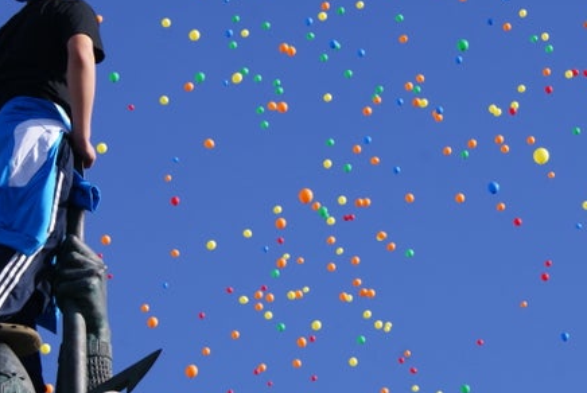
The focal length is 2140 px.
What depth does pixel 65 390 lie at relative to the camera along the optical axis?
1010 centimetres

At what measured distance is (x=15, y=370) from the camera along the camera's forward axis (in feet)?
32.0

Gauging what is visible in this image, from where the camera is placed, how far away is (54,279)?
1036cm

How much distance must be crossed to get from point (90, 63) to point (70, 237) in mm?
863

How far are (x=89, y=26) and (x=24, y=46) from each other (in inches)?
13.6

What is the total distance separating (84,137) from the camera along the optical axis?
412 inches

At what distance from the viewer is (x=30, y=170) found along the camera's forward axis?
33.5 ft

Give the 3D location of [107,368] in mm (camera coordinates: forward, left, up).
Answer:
(10388, 904, -832)

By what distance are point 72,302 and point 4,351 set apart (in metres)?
0.60

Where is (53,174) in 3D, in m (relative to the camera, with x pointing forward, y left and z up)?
(10.27, 1.15, 0.11)

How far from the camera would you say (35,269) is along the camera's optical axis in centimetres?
1013

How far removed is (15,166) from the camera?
10.2 m

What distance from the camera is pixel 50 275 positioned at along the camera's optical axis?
1038cm

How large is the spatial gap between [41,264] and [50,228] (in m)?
0.18

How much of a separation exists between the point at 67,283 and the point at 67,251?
0.58 ft

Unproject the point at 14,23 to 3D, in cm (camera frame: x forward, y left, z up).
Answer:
(1088, 141, 88)

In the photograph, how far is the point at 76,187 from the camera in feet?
34.4

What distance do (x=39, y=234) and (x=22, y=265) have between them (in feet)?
0.62
